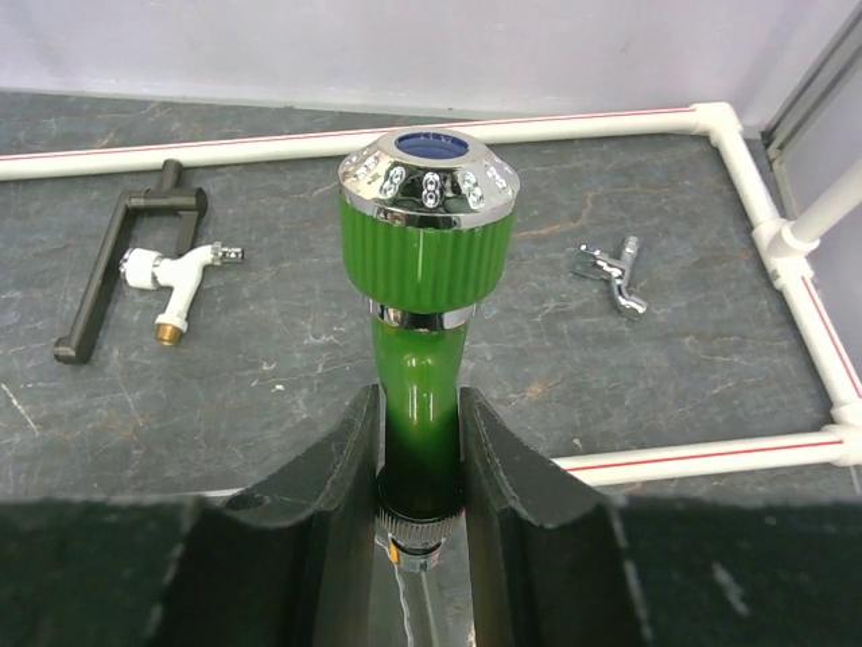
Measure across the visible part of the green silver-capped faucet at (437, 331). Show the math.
Actual size ≈ 9.2 cm
Opposite edges: (426, 128), (448, 534)
Size in the image = √((448 − 426)² + (534 − 128)²) = 407 px
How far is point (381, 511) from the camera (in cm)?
12.5
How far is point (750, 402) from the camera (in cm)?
46.7
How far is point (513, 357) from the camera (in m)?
0.486
